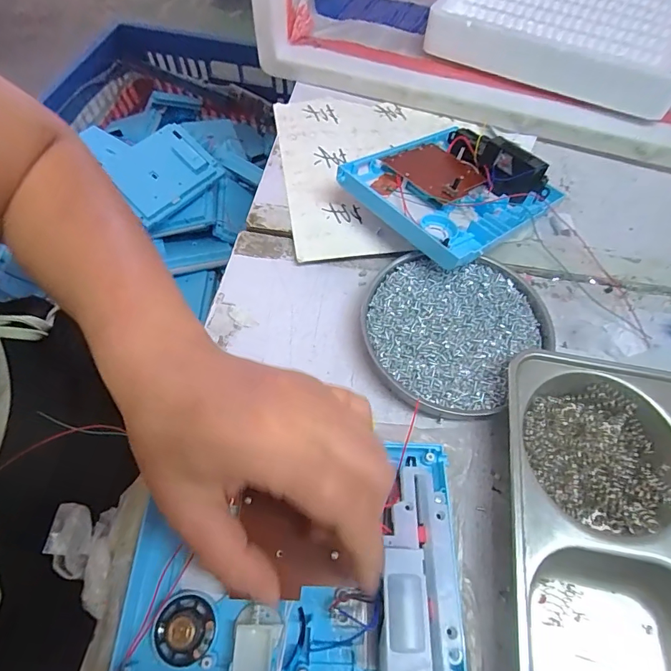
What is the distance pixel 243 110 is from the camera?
1110 millimetres

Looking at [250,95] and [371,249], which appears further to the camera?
[250,95]

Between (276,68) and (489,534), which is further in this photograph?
(276,68)

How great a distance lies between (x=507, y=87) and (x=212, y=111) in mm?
916

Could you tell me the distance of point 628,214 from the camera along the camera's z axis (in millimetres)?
396

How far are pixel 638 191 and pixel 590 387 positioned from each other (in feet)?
0.793

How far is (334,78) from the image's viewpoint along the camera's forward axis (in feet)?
1.543

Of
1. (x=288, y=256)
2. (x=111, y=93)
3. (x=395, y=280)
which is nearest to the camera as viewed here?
(x=395, y=280)

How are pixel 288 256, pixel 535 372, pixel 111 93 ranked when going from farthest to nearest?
pixel 111 93 > pixel 288 256 > pixel 535 372

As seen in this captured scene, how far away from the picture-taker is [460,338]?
0.320 meters

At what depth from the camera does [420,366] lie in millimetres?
309

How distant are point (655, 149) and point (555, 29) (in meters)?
0.165

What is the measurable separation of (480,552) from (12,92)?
1.327 feet

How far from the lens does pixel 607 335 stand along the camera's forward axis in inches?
13.20

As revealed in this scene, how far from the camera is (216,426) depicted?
17.0cm

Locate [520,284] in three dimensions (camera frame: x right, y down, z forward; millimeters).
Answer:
(145, -40, 335)

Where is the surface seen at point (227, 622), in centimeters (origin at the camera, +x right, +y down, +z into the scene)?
(-5.4, 14.2, 21.2)

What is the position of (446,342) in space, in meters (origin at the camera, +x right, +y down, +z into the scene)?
(0.083, 0.005, 0.318)

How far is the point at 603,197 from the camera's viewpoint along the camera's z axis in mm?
407

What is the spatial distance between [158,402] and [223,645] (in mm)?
127

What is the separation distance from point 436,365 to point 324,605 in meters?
0.168

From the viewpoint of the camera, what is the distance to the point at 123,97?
109.7 cm

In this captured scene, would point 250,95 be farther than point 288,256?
Yes
